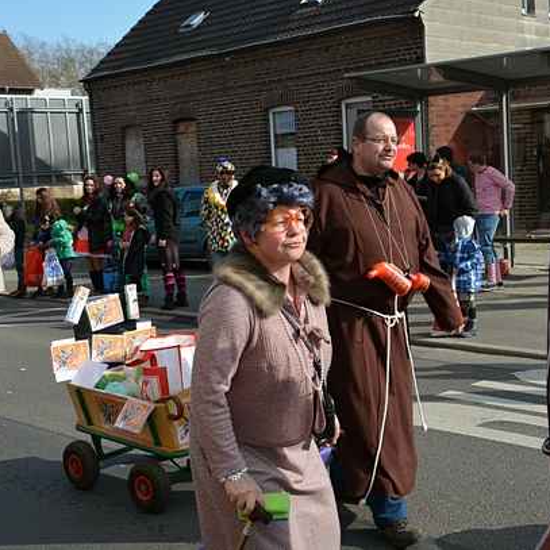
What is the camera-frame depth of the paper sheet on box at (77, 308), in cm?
581.6
